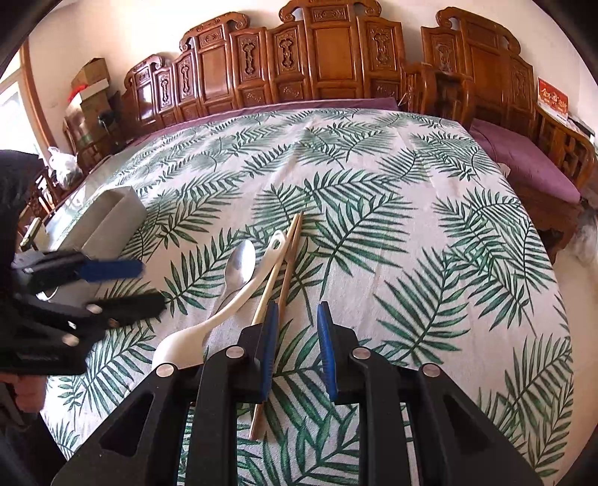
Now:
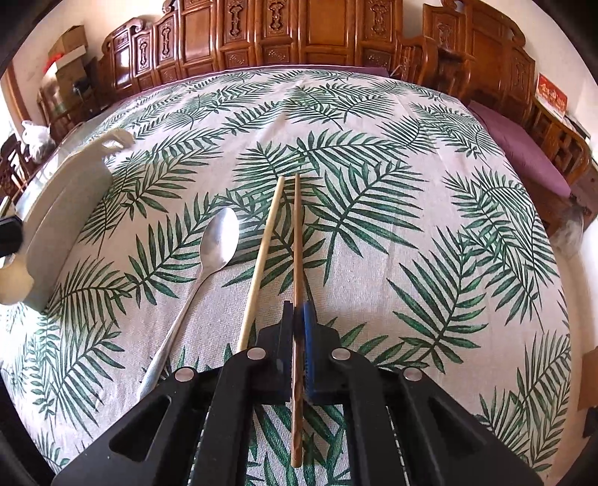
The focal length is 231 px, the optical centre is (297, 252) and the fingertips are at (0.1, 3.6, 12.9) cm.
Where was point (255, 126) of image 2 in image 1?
[269, 169]
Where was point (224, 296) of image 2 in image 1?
[242, 308]
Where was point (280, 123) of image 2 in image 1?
[291, 166]
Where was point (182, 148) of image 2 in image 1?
[208, 188]
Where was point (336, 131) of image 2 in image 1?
[338, 170]
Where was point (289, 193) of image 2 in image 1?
[296, 228]
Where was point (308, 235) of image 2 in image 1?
[309, 261]
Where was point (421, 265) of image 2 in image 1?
[404, 282]
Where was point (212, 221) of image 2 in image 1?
[234, 250]
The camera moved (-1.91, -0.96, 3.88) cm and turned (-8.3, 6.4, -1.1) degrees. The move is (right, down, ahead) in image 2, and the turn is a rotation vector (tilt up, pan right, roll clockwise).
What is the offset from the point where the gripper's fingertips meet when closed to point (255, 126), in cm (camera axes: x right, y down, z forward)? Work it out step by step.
In image 1: (269, 169)
Lens distortion: too large to triangulate
Depth by eye ≈ 24.9 cm
Right of the camera ≈ -5.2 cm
Down from the camera ≈ -15.4 cm
Offset = (right, down, depth) - fingertips = (-5.2, -15.4, 24.9) - (0.1, 3.6, 12.9) = (-5.3, -19.0, 12.0) cm
Is that point where the fingertips would close? no
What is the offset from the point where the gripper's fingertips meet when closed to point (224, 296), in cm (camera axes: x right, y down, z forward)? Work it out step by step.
In image 1: (242, 308)
Lens distortion: small
With the camera's turn undone = (242, 308) rotated by (8.3, -6.4, 1.1) degrees = (215, 273)
Parallax in y = 273 - 296 = -23 px
Pixels from centre = 273 - 252 = 21 px
Depth = (focal length × move down - pixels from centre × move ahead) / parallax = (231 × (-0.96) - 21 × 3.88) / (-23) = (-221.76 - 81.48) / (-23) = -303.24 / (-23) = 13.2 cm
Right of the camera ≈ -4.4 cm
Down from the camera ≈ 2.7 cm
Offset = (right, down, depth) - fingertips = (-4.4, 2.7, 13.2) - (0.1, 3.6, 12.9) = (-4.5, -0.9, 0.3) cm
Is that point where the fingertips would close? maybe
